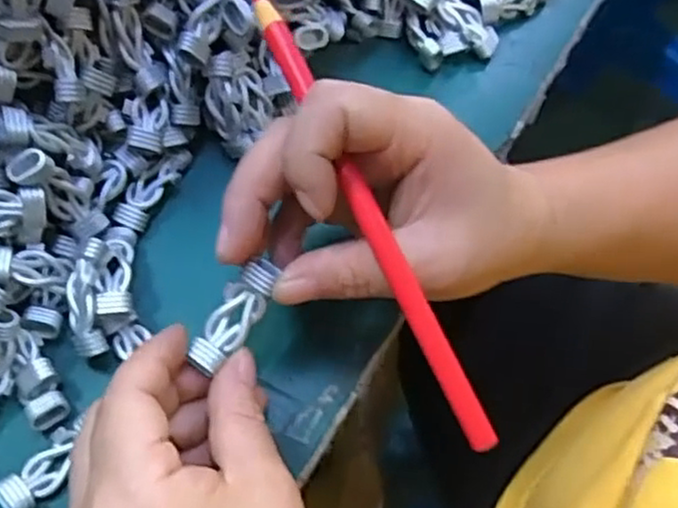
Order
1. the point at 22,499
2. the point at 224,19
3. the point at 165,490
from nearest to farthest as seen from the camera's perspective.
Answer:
the point at 165,490 < the point at 22,499 < the point at 224,19

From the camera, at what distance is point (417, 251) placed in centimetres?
24.0

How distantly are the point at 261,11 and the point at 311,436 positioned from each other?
0.515 feet

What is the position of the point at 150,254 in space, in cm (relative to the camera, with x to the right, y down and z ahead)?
(-8.1, 0.0, 29.7)

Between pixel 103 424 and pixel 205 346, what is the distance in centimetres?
5.3

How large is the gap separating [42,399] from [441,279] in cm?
15.3

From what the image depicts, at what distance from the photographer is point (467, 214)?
0.24 meters

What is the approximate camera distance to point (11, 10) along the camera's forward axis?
237 mm

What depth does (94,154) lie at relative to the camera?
11.13 inches

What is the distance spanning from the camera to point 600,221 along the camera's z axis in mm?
283

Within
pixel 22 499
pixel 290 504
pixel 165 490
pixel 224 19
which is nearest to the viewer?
pixel 165 490

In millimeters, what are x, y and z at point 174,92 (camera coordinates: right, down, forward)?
(-70, -69, 298)

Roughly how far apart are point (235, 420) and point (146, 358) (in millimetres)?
35

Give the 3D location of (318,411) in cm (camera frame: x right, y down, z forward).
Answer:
(-0.8, 6.1, 27.1)

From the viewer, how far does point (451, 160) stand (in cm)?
23.7

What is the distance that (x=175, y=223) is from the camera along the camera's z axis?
306 millimetres

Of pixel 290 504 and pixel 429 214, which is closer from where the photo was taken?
pixel 290 504

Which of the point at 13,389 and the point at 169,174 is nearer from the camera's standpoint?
the point at 13,389

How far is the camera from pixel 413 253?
240 mm

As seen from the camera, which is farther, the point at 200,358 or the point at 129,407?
the point at 200,358

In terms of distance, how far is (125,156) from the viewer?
0.29 meters

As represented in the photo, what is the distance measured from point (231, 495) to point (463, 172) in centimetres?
12.9

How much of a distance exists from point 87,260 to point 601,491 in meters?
0.21
